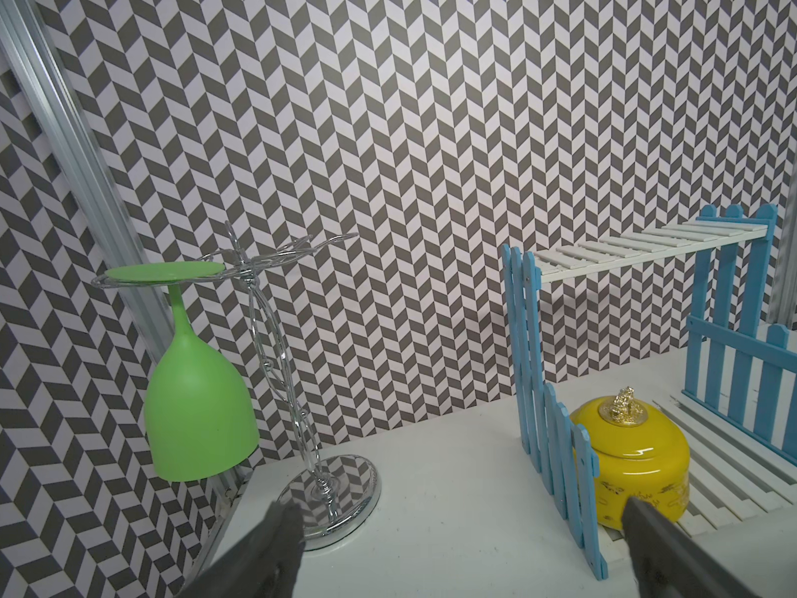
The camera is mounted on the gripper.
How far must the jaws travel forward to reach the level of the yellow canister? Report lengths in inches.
~7.4 in

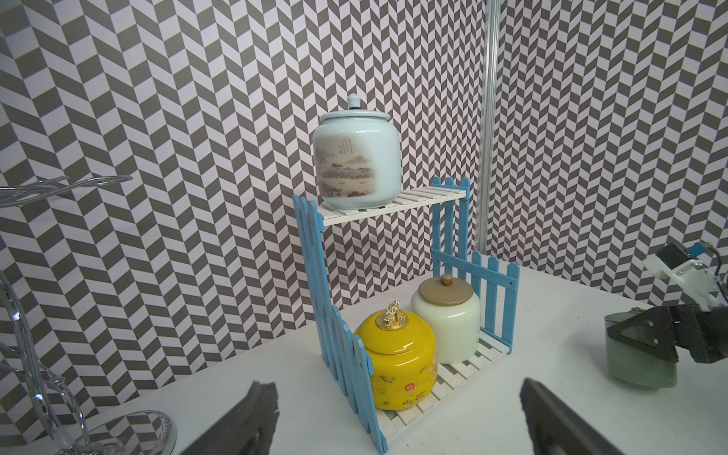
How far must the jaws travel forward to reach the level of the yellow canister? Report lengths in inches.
~8.0 in

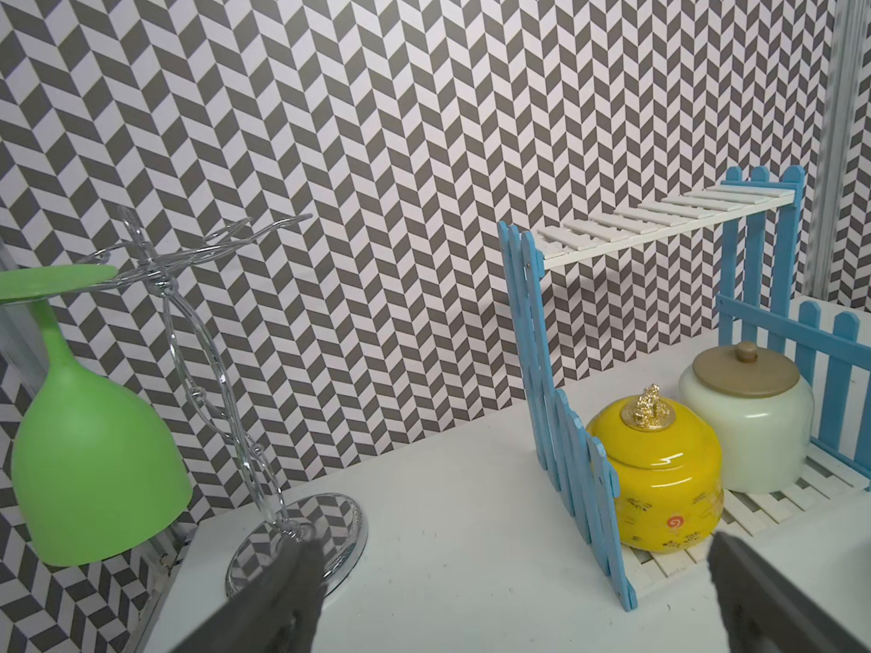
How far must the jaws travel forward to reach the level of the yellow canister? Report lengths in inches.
~8.5 in

